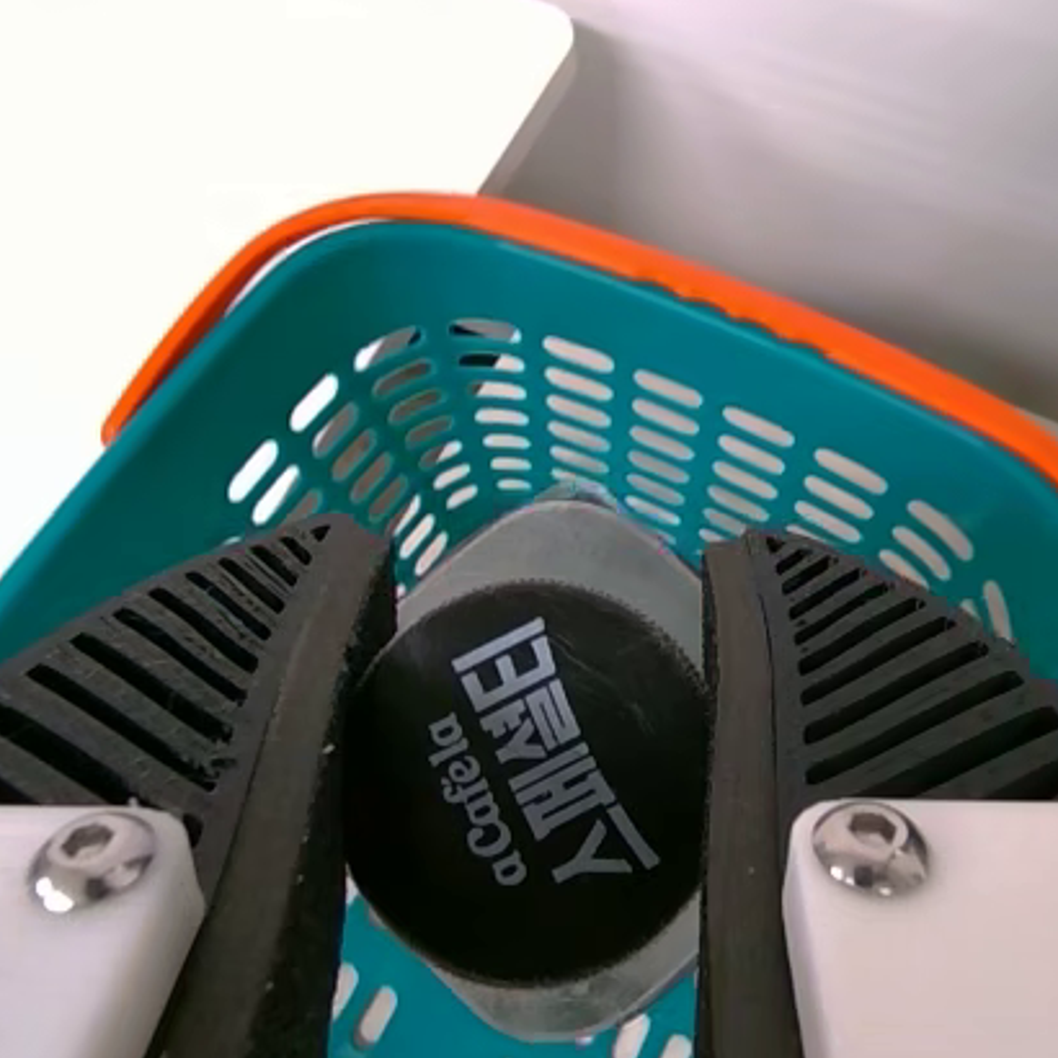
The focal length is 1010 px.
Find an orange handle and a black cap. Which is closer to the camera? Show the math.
Orange handle: at (907, 375), depth ≈ 29.7 cm
Black cap: at (527, 728), depth ≈ 10.0 cm
Compare the depths: 10.0 < 29.7
Closer to the camera: black cap
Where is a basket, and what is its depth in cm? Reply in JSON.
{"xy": [442, 357], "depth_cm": 36.8}
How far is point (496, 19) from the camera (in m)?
0.589
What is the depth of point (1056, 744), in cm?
8.2
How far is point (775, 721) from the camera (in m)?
0.088
